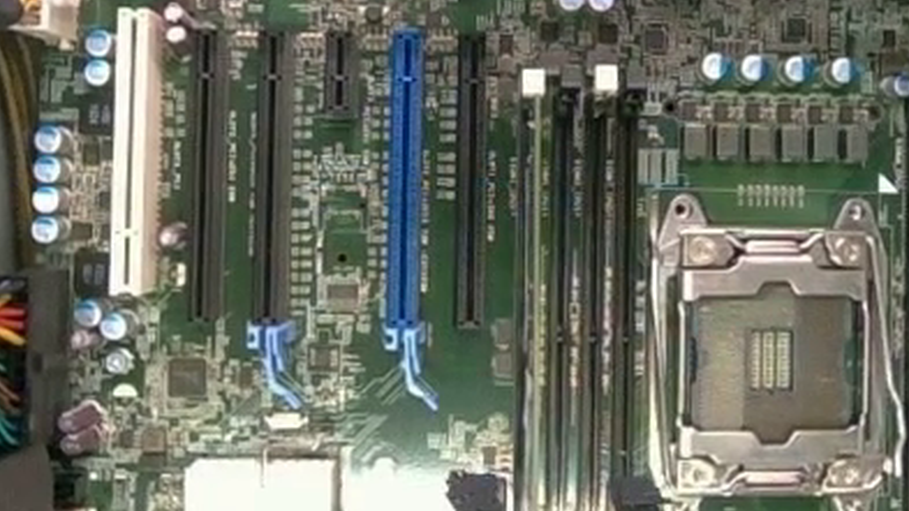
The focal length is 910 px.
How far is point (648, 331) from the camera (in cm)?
28.9
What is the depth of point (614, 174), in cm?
29.0
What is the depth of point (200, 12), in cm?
28.8
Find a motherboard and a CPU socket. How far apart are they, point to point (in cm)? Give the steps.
Motherboard: at (547, 200), depth ≈ 28.9 cm
CPU socket: at (769, 338), depth ≈ 28.9 cm
Gap in the image plane ≈ 8.3 cm
Depth gap = 28.9 − 28.9 = 0.0 cm
Straight-line distance = √(gap in the image plane² + depth gap²) = √(8.3² + 0.0²) = 8.3 cm
